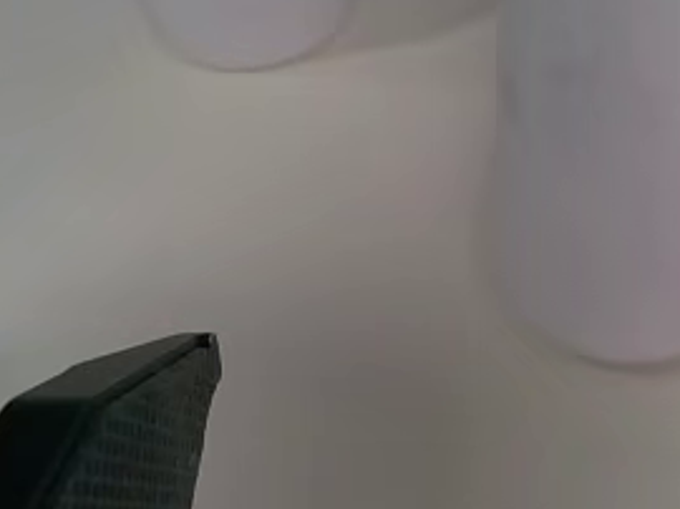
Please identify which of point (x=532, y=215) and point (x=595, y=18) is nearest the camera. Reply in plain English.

Point (x=595, y=18) is the nearer one.

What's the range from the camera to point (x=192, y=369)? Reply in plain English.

Close to 0.098 m.

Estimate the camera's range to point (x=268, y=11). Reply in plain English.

About 0.349 m from the camera.

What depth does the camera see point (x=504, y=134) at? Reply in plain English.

Somewhere near 0.251 m.

